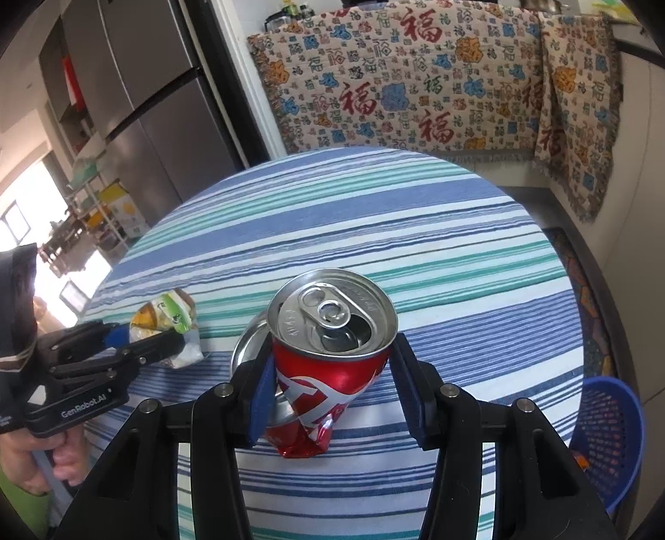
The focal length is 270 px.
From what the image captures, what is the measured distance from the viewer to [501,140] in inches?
27.42

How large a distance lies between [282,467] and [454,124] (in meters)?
0.93

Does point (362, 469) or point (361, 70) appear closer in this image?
point (362, 469)

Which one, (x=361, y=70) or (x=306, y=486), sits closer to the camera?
(x=306, y=486)

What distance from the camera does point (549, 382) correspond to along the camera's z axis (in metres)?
0.12

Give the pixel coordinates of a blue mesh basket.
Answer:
(608, 438)

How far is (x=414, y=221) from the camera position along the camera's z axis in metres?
0.27

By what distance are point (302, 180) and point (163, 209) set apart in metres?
1.25

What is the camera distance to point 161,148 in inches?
37.67

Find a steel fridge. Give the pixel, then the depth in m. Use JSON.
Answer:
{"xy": [143, 94], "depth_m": 0.744}

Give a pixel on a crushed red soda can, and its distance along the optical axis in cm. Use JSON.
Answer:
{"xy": [328, 356], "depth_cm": 9.8}

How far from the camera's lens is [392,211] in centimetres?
28.6

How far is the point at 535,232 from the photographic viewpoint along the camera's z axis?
0.21 m

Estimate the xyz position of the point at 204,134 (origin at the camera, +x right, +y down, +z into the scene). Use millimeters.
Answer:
(-516, -546, 888)

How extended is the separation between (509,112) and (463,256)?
78.6cm

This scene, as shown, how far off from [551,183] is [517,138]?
25.0 centimetres

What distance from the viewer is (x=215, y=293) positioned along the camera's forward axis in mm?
264

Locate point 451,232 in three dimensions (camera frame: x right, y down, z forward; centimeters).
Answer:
(11.6, -3.7, 24.2)

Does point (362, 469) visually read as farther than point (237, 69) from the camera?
No

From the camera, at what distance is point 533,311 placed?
0.529 feet
